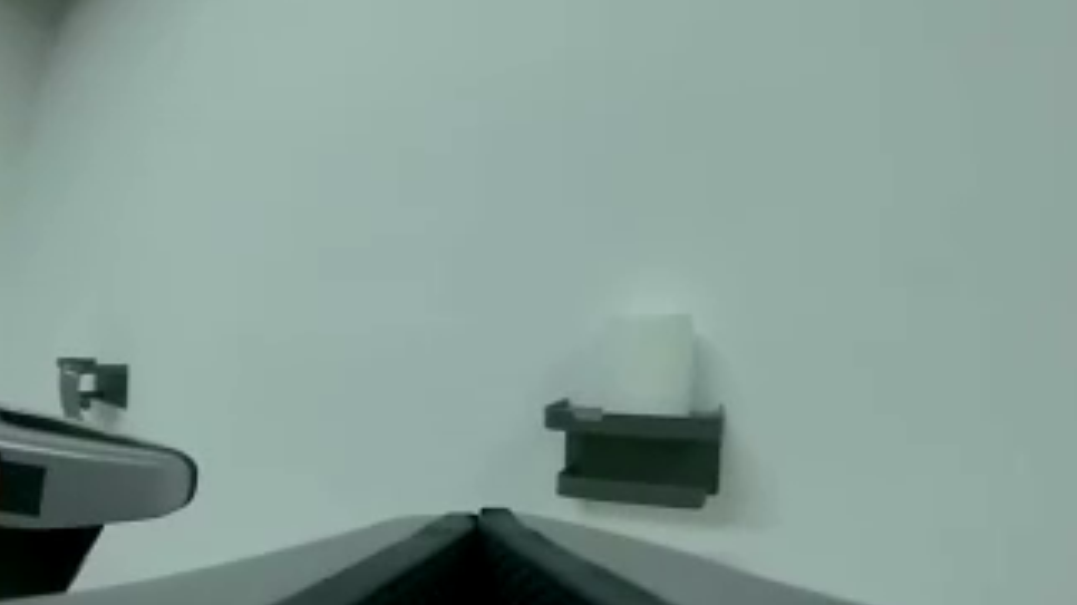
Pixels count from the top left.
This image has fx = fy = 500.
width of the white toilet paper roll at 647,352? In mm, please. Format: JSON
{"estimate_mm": 90}

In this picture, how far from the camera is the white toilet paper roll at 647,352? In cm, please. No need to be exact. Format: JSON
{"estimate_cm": 46}

